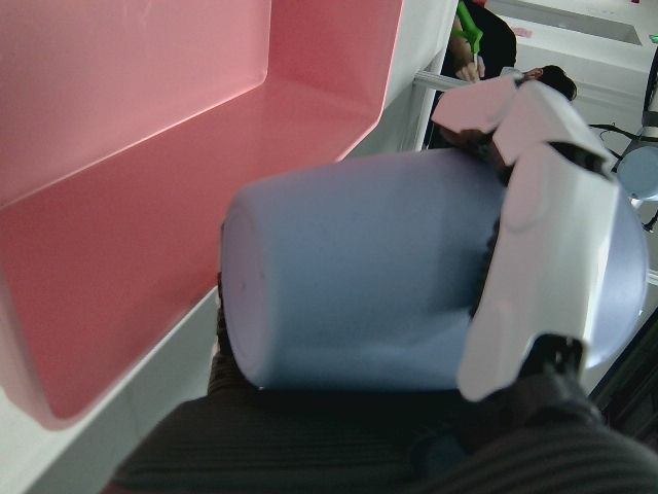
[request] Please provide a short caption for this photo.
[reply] Robotic gripper holding a pale blue cup beside a pink container
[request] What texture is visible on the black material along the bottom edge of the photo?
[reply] Ribbed, with parallel ridges
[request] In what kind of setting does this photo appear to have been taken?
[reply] It appears to be an indoor space with white surfaces and a person in the background.
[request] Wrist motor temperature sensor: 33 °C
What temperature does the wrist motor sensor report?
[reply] The wrist motor sensor reports a temperature of 33 °C.
[request] For this image, determine the depth of the cup at (361,267).
[reply] 11.6 cm
[request] Could you estimate how far the surface at (189,161) is from the camera?
[reply] 30.1 cm
[request] Checking: how far is the cup at (361,267) from the surface at (98,379)?
[reply] 11.6 cm
